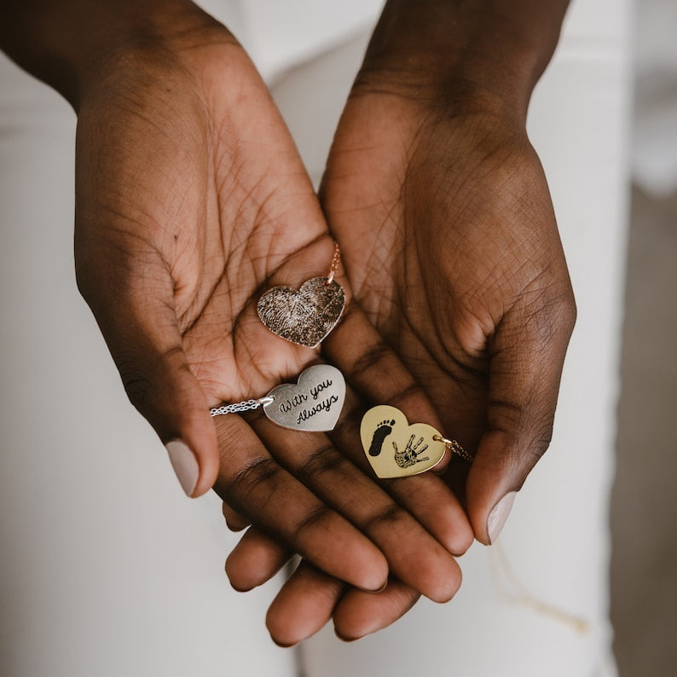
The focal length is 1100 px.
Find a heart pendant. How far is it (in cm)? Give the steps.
Location: (303, 310)
Edge pixels: (259, 318), (344, 303)
Size in pixels = √((344 − 259)² + (318 − 303)²) = 86 px
Physical size ≈ 2.6 cm
Distance from the camera = focal length × physical size ÷ size in pixels = 1100 × 2.6 ÷ 86 = 33.3 cm
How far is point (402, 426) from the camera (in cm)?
30.5
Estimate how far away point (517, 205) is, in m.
0.32
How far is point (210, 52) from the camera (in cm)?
35.5
